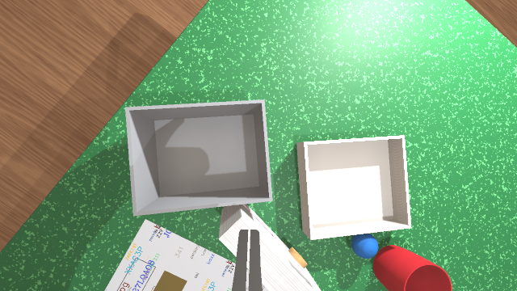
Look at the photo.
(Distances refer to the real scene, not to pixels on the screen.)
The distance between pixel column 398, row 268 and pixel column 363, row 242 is 5.6 cm.
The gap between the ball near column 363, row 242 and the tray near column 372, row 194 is 0.6 cm.
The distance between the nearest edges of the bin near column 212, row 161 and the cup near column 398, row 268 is 22.6 cm.
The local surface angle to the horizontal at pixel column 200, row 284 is 0 deg.
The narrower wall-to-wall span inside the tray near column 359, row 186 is 13.7 cm.
